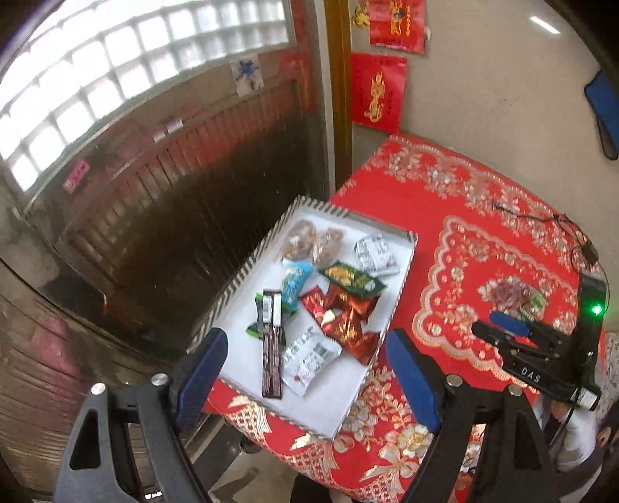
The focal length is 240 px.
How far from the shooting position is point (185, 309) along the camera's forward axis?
496mm

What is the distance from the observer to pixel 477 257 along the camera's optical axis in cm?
35.7

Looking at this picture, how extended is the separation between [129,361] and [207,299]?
0.256m

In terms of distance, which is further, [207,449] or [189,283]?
[207,449]

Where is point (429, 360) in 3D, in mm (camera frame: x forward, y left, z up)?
(81, -50, -38)

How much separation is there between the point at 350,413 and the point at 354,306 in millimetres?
143

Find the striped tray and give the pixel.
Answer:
(398, 286)

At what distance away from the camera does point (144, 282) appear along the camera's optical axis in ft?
1.227

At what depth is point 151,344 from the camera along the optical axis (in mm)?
425

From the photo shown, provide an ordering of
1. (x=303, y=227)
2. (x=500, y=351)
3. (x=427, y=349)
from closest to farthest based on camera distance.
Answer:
(x=500, y=351) < (x=427, y=349) < (x=303, y=227)

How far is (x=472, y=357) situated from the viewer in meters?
0.270

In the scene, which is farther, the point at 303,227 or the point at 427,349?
the point at 303,227

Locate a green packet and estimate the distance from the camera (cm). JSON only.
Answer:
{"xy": [354, 279], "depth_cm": 32.7}

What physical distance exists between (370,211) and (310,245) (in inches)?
6.05

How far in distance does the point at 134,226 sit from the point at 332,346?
36.2 centimetres

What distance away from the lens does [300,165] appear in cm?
67.9

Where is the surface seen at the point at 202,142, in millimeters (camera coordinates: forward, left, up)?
(362, 188, 225)

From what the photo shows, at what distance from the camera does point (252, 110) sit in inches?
16.38

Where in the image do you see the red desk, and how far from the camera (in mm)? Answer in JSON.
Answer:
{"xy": [484, 201], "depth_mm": 431}

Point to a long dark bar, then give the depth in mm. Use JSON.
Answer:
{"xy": [271, 348], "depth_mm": 287}

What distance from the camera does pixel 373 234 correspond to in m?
0.374
